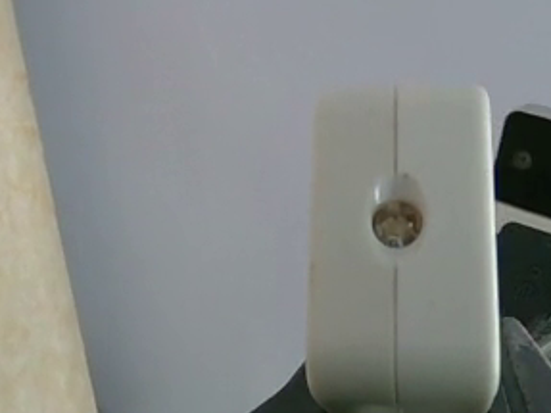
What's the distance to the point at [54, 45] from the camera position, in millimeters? The distance between the lens and the point at [54, 45] is 906 millimeters.
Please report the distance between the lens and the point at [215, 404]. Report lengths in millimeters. The depth at the point at [215, 404] is 926 millimeters.
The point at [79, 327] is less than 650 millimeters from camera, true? No
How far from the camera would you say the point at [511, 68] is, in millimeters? The point at [511, 68] has a depth from the camera of 859 millimeters.
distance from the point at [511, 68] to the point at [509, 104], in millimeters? In the real scene, the point at [511, 68] and the point at [509, 104] are separated by 39 millimeters, point to point.
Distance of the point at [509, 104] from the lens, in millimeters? The camera is separated from the point at [509, 104] by 861 millimeters.
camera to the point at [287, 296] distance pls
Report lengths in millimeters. From where the picture was taken, the point at [287, 296] is about 906 millimeters away.
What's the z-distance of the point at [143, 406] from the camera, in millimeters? The depth of the point at [143, 406] is 936 millimeters.
